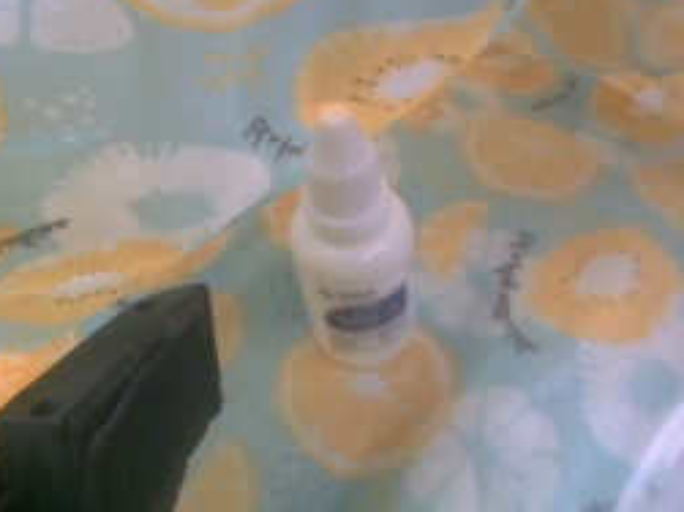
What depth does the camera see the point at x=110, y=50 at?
~265 millimeters.
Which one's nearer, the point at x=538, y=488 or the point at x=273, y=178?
The point at x=538, y=488.
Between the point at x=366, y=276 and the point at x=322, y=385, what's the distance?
~46 millimeters.
